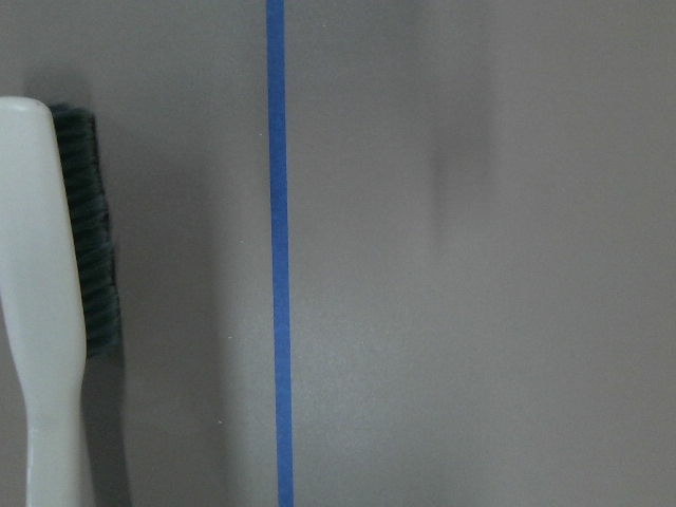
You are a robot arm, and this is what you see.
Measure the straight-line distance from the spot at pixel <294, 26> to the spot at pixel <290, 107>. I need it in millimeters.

44 mm.

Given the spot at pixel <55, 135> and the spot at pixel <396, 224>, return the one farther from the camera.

The spot at pixel <396, 224>.

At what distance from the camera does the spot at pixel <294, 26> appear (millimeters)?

277 mm.

